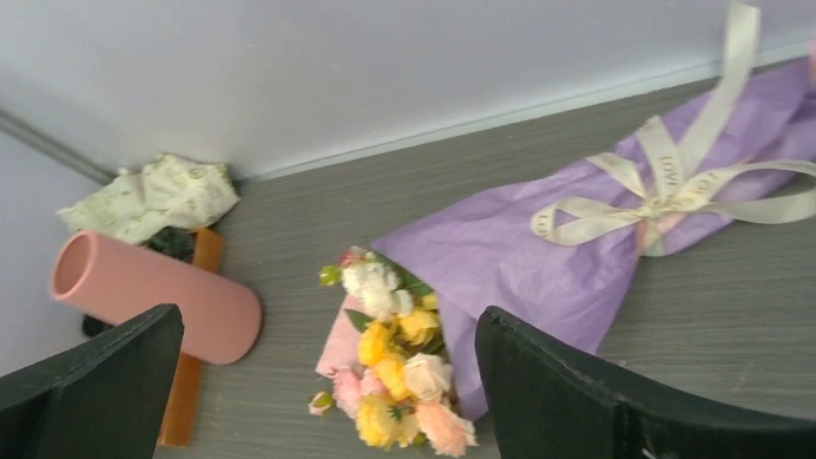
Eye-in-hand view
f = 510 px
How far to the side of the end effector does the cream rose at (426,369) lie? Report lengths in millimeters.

87 millimeters right

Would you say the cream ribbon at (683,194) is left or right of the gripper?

right

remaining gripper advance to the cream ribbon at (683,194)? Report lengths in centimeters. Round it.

25 centimeters

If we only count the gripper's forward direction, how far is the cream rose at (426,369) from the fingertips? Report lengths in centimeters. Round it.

13 centimeters

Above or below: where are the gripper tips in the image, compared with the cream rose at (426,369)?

above

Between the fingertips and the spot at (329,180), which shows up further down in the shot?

the fingertips

